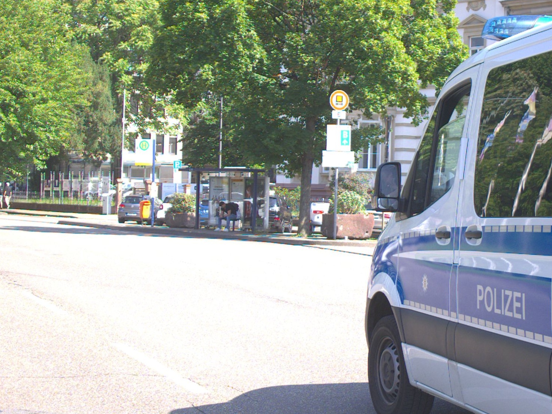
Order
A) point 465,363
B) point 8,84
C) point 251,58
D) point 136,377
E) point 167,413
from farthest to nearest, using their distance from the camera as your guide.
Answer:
point 8,84
point 251,58
point 136,377
point 167,413
point 465,363

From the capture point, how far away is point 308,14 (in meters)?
42.0

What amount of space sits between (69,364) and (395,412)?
3919 mm

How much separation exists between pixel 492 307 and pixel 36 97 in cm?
7134

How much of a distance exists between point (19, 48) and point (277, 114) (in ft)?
125

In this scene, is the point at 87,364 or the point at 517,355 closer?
the point at 517,355

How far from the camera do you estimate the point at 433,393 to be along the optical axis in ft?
24.8

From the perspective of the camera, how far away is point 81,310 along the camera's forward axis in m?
15.6

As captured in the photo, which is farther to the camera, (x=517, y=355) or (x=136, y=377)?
(x=136, y=377)

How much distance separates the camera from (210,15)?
126 feet

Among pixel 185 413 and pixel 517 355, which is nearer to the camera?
pixel 517 355

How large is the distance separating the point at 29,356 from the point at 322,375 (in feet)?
9.10

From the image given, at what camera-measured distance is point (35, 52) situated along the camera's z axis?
75.7 metres

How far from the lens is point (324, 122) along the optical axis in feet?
141

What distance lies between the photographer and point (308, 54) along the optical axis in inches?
1522

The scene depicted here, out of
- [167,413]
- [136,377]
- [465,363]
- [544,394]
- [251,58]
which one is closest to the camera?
[544,394]

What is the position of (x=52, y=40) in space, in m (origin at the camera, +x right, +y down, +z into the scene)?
(-13.76, -10.19, 79.61)

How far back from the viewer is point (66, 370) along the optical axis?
423 inches

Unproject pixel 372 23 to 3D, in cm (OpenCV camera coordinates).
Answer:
(282, -532, 3770)

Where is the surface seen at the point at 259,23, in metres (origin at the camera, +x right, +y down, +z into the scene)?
(-0.52, -5.60, 39.80)

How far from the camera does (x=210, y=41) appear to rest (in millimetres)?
38875

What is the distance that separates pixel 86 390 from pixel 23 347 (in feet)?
8.19

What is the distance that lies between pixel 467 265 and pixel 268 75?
112ft
